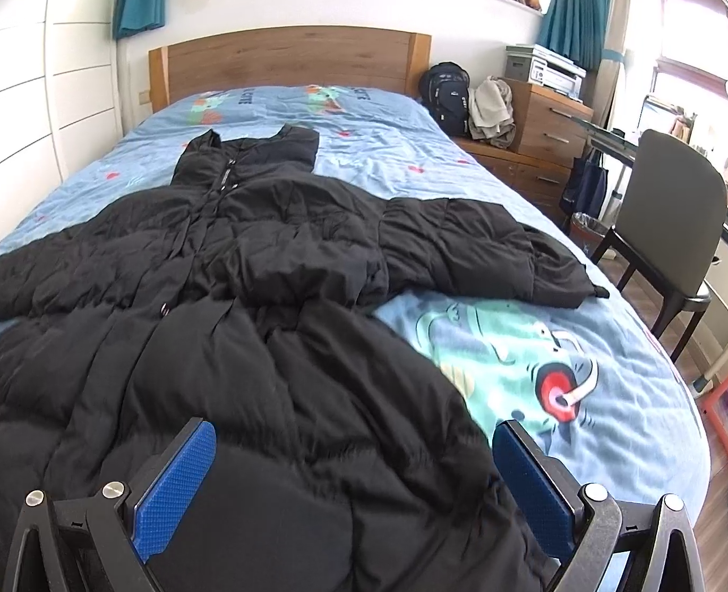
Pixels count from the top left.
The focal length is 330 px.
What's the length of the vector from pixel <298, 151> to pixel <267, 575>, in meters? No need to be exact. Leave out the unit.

0.62

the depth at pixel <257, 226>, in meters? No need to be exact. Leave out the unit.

0.39

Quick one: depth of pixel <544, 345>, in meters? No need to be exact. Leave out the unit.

0.31

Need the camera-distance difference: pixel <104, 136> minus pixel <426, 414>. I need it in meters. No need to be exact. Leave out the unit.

1.02

